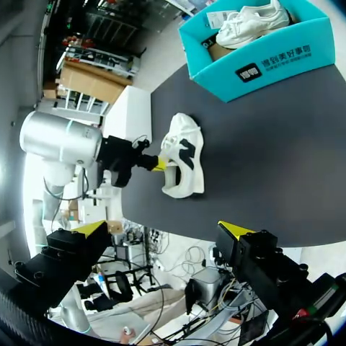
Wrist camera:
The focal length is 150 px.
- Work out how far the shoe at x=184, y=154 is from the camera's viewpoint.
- 44.7 cm
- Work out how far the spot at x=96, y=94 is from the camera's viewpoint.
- 310.7 cm
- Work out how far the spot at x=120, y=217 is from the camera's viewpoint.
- 293.5 cm
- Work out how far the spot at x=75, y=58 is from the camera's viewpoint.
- 203.6 cm
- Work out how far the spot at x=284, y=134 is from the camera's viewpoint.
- 28.4 cm
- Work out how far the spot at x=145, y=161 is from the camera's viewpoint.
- 39.2 cm
